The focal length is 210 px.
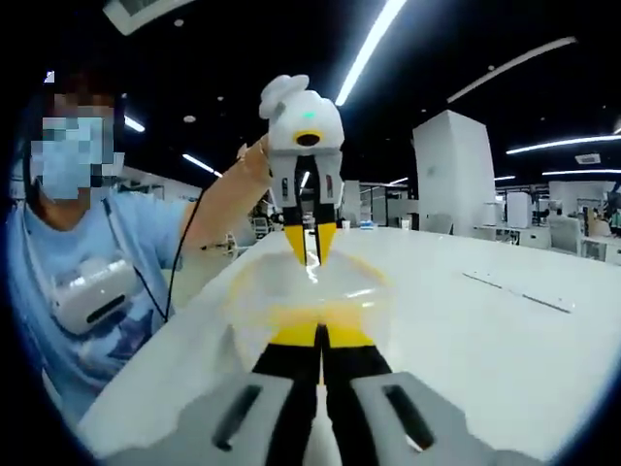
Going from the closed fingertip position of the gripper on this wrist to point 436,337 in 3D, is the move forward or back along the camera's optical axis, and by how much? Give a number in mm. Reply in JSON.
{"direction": "forward", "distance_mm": 59}

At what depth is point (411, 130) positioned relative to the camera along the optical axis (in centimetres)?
343.2

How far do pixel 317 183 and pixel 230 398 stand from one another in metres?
0.219

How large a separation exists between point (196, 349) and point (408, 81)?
10.775 ft

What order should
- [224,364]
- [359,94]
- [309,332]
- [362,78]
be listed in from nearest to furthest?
[309,332]
[224,364]
[362,78]
[359,94]

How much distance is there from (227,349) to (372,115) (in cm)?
387.0

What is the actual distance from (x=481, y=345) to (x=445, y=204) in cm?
316.3

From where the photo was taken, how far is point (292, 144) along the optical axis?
0.189 m

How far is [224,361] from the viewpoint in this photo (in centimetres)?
15.9

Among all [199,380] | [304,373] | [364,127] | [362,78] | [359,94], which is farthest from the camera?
[364,127]

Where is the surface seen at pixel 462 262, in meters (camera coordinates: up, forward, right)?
(-0.080, 0.492, 0.409)

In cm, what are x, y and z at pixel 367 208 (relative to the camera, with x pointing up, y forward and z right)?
(79.8, 587.8, 131.9)

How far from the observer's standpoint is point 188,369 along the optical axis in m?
0.133

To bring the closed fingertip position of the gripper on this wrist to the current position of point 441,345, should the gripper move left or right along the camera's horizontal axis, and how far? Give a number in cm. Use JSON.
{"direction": "right", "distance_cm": 11.7}

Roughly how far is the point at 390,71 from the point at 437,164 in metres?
1.657

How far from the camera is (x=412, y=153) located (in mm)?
3735

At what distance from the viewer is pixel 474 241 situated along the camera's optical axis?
0.858m

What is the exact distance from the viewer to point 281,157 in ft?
0.718

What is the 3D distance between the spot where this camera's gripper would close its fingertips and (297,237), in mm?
118

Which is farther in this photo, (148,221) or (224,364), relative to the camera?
(148,221)

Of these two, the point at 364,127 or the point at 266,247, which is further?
the point at 364,127

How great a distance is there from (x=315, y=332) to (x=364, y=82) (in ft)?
10.368

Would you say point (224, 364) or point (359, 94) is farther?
point (359, 94)

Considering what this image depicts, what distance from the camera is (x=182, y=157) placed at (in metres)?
4.153

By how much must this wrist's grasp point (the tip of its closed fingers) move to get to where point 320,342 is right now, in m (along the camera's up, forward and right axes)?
(0.002, -0.036, -0.012)

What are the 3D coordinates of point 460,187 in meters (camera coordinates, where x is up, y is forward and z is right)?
(0.681, 2.383, 1.975)

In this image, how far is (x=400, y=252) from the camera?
2.305ft
